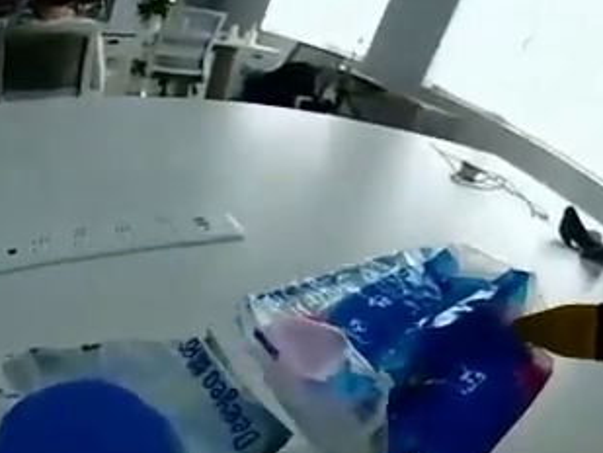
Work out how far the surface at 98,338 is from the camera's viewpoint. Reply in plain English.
The z-distance from the camera to the surface at 98,338 is 0.251 m.
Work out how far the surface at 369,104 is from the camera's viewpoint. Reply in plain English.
The z-distance from the camera to the surface at 369,104 is 2.496 m.
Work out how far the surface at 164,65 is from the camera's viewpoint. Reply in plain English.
The z-distance from the camera to the surface at 164,65 is 2.801 m.
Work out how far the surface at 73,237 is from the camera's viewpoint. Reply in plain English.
The z-distance from the camera to the surface at 73,237 is 0.342 m.
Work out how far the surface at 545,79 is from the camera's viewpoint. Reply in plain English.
The z-distance from the camera to the surface at 545,79 is 1.977 m.
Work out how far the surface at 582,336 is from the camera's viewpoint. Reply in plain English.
The z-distance from the camera to the surface at 582,336 is 0.148 m.
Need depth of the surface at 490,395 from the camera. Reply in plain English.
The z-distance from the camera to the surface at 490,395 is 0.139 m.
